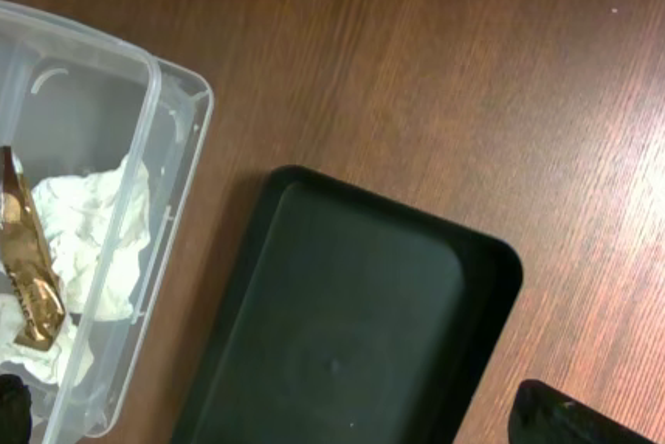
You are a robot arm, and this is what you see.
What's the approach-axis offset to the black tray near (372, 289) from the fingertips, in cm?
25.5 cm
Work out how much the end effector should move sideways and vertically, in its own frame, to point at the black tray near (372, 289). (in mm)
79 mm right; 136 mm down
